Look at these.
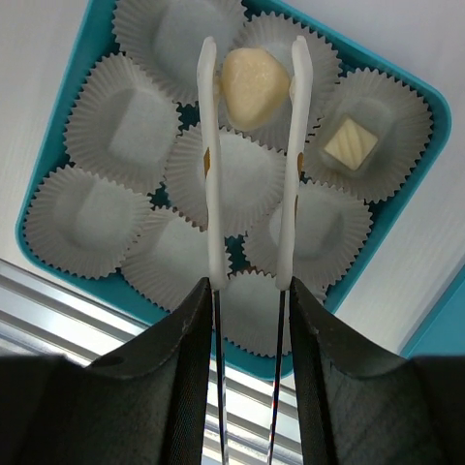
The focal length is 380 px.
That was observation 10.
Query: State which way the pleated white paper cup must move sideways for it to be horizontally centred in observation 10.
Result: Left.
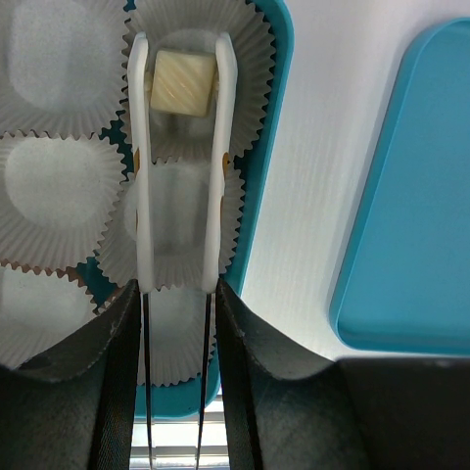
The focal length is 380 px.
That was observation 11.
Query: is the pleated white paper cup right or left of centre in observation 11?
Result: Left.
